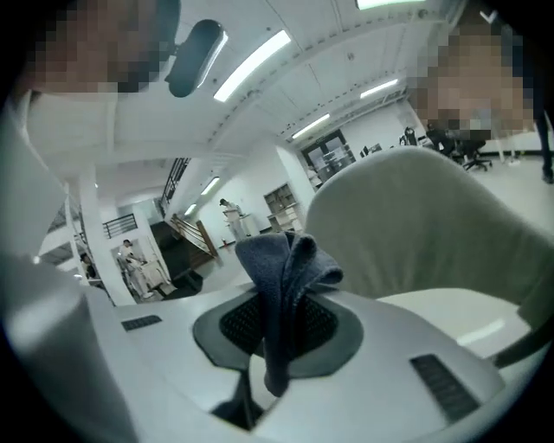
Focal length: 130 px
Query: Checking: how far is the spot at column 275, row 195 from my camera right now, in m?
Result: 3.666 m
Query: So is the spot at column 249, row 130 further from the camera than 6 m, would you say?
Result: no
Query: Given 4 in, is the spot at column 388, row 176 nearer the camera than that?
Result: no
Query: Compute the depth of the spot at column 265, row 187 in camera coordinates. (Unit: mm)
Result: 3801 mm
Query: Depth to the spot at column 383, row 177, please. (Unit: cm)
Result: 17.9 cm
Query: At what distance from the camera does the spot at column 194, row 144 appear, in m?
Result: 2.400 m
